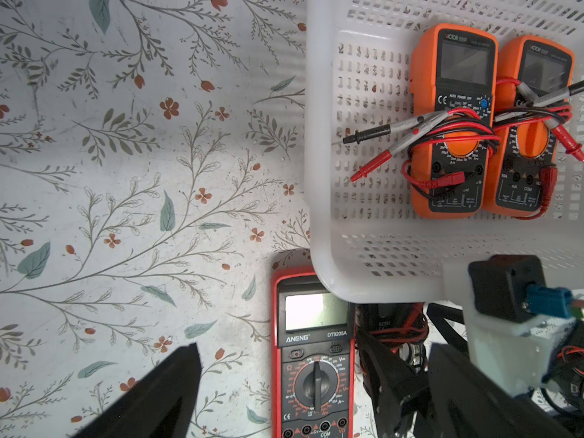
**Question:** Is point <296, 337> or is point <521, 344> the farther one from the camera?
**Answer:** point <296, 337>

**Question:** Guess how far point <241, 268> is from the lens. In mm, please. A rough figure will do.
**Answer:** 255

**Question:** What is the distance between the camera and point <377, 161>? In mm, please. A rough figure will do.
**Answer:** 245

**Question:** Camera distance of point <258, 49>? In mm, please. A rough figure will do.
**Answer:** 242

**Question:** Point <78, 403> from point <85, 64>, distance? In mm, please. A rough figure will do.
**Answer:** 283

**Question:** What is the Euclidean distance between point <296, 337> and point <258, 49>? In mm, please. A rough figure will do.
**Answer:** 264

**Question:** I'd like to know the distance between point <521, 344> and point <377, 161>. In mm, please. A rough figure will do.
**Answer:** 173

